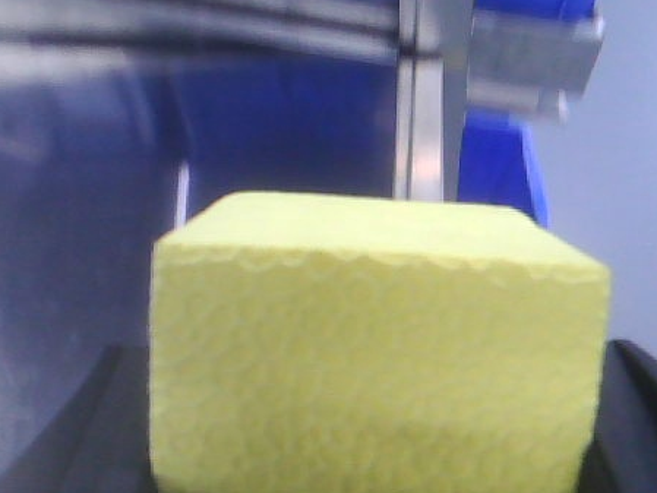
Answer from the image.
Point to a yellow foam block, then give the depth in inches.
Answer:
(x=369, y=367), 3.3 inches
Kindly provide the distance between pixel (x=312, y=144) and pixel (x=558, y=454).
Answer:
About 17.7 inches.
